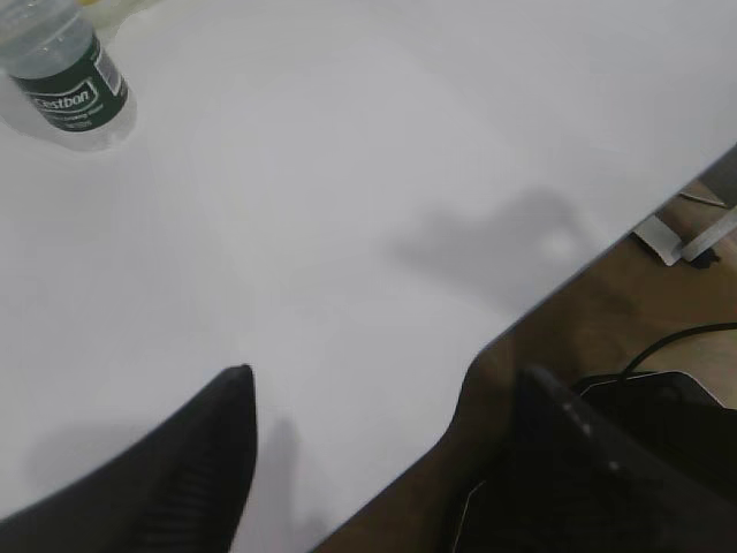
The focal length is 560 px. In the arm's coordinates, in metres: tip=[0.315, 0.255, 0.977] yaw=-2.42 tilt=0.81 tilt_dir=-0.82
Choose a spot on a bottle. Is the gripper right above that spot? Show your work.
Bottle: pixel (54, 58)
Going straight down, the gripper lands at: (385, 478)
Offset right in the picture ~ -0.196 m
Offset up in the picture ~ 0.226 m
Picture right, in the arm's axes = (cos(yaw), sin(yaw)) = (cos(-2.42), sin(-2.42)) = (-0.751, -0.661)
Picture up, in the arm's axes = (-sin(yaw), cos(yaw)) = (0.661, -0.751)
Move = offset right * picture right + offset up * picture up = -0.196 * (-0.751, -0.661) + 0.226 * (0.661, -0.751) = (0.297, -0.040) m
Goal = tip + move = (0.315, 0.255) + (0.297, -0.040) = (0.612, 0.215) m
Distance to move = sqrt(0.297**2 + (-0.040)**2) = 0.300 m
Lined up (within 0.02 m)? 0.300 >= 0.02, so no
